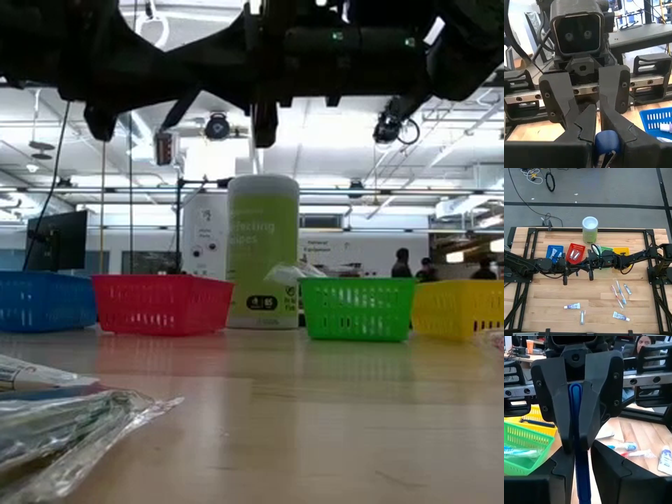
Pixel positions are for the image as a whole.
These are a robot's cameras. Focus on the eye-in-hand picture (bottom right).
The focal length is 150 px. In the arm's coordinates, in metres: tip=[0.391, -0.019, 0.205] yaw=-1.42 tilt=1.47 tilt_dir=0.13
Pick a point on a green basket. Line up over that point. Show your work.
Green basket: at (520, 436)
Spot straight below the gripper: (583, 447)
Offset right in the image: about -0.117 m
Offset up in the image: about 0.243 m
Image right, in the arm's axes = (cos(yaw), sin(yaw)) = (cos(-1.42), sin(-1.42)) = (0.150, -0.989)
Image up, in the arm's axes = (-sin(yaw), cos(yaw)) = (0.989, 0.150)
Move = offset right * image right + offset up * image up = -0.117 * (0.150, -0.989) + 0.243 * (0.989, 0.150) = (0.223, 0.152) m
New position = tip + move = (0.391, -0.019) + (0.223, 0.152) = (0.614, 0.133) m
Length of the move = sqrt(0.223^2 + 0.152^2) = 0.270 m
Lined up before moving (within 0.02 m)? 0.270 >= 0.02, so no
